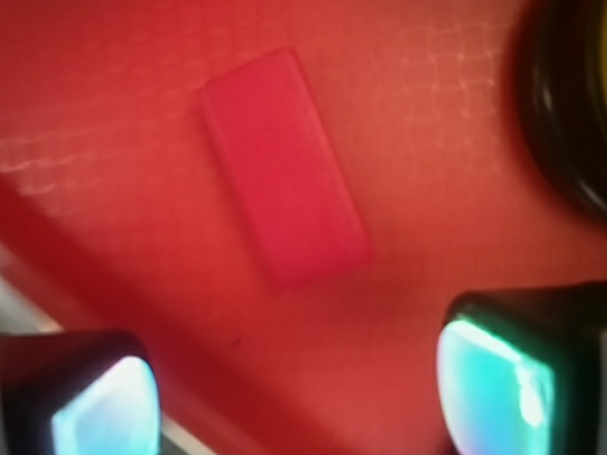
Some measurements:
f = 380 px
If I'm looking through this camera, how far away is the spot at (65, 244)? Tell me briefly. About 11.4cm.
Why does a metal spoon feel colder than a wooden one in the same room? Metal conducts heat away from your hand faster than wood does.
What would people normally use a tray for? Holding or carrying things
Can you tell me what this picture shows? A blurry close-up shows a pinkish-red rectangular block on a red textured surface, with a round black object at the right and gripper fingers with glowing blue-green pads at the bottom corners.
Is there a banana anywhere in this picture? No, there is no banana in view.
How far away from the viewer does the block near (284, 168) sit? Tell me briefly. Its depth is about 10.0cm.
